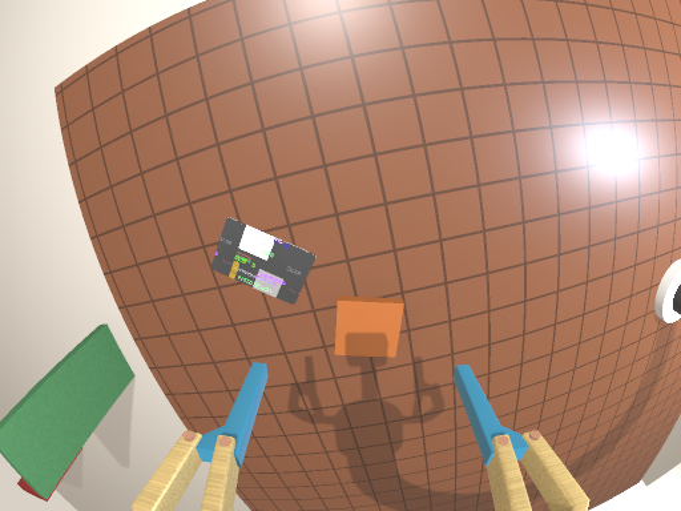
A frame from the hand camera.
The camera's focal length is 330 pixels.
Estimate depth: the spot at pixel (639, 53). 20.6 centimetres
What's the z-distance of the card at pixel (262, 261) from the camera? 29.0 centimetres
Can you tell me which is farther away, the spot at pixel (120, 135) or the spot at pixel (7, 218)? the spot at pixel (7, 218)
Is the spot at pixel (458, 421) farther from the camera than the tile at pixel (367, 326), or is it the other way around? the spot at pixel (458, 421)
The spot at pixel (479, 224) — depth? 27.6 centimetres
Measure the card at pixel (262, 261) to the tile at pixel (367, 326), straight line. 11.2 centimetres
